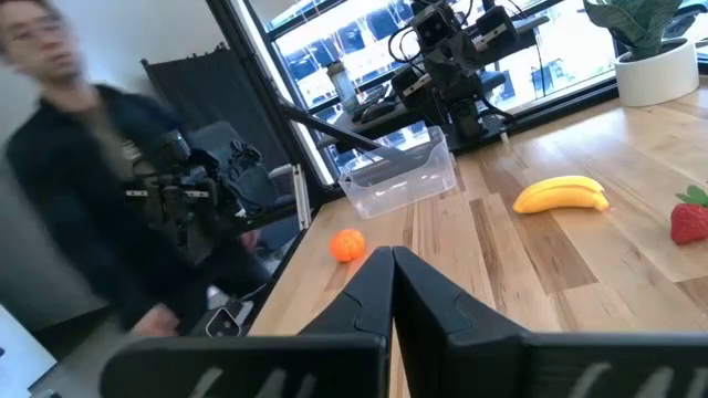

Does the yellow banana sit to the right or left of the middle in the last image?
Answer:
right
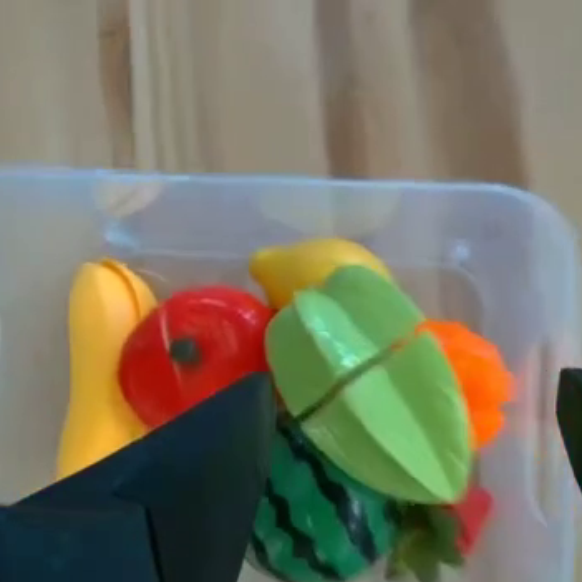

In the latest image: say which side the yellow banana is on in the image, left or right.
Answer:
left
